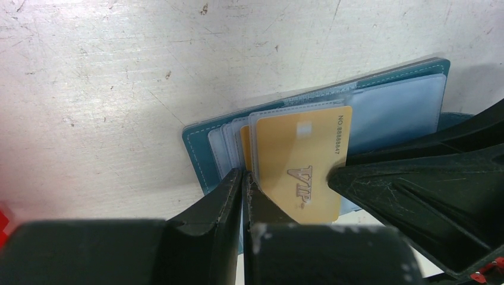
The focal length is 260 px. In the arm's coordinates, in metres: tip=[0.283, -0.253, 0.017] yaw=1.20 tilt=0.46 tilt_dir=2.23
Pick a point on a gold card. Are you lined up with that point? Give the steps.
Gold card: pixel (303, 157)
Where the gripper would land: (238, 165)
Offset right in the image: about 0.035 m
Offset up in the image: about 0.009 m
Image right, in the arm's axes = (cos(yaw), sin(yaw)) = (cos(1.20), sin(1.20)) = (0.362, 0.932)
Image up, in the arm's axes = (-sin(yaw), cos(yaw)) = (-0.932, 0.362)
Move = offset right * image right + offset up * image up = 0.035 * (0.362, 0.932) + 0.009 * (-0.932, 0.362) = (0.004, 0.036) m
New position = tip + move = (0.283, -0.253) + (0.004, 0.036) = (0.287, -0.217) m
Distance to move = sqrt(0.004^2 + 0.036^2) = 0.036 m
Lined up (within 0.02 m)? 0.036 >= 0.02, so no
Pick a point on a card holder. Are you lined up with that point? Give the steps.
Card holder: pixel (386, 107)
Where the gripper would land: (238, 165)
Offset right in the image: about 0.089 m
Offset up in the image: about 0.033 m
Image right, in the arm's axes = (cos(yaw), sin(yaw)) = (cos(1.20), sin(1.20)) = (0.362, 0.932)
Image up, in the arm's axes = (-sin(yaw), cos(yaw)) = (-0.932, 0.362)
Move = offset right * image right + offset up * image up = 0.089 * (0.362, 0.932) + 0.033 * (-0.932, 0.362) = (0.001, 0.095) m
New position = tip + move = (0.283, -0.253) + (0.001, 0.095) = (0.284, -0.158) m
Distance to move = sqrt(0.001^2 + 0.095^2) = 0.095 m
Lined up (within 0.02 m)? 0.095 >= 0.02, so no
